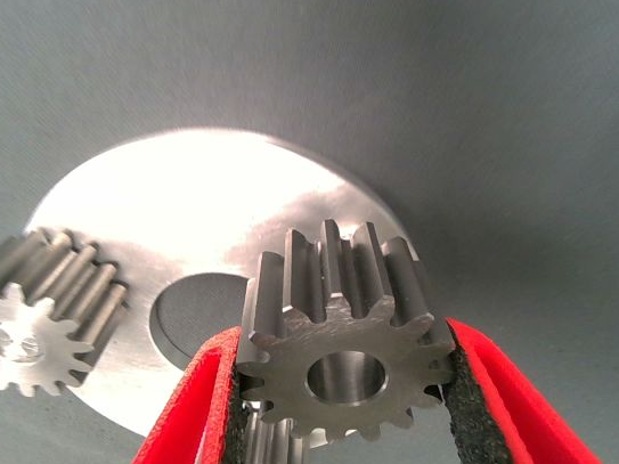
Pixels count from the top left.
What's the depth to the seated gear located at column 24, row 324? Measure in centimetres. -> 11 cm.
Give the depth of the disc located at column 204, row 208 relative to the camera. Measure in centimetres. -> 13 cm.
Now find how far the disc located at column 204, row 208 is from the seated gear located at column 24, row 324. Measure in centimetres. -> 6 cm.
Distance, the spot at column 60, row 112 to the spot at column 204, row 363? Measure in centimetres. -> 9 cm.
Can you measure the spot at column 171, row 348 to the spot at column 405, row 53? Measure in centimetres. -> 13 cm.
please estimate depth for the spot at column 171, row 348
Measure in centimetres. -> 16 cm.
